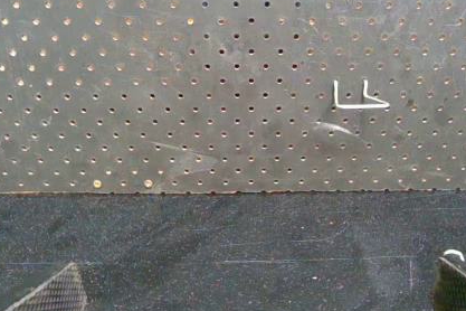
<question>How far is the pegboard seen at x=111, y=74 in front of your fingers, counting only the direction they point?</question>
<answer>24.1 centimeters.</answer>
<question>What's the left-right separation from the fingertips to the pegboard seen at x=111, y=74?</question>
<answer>Left: 13.9 centimeters.</answer>
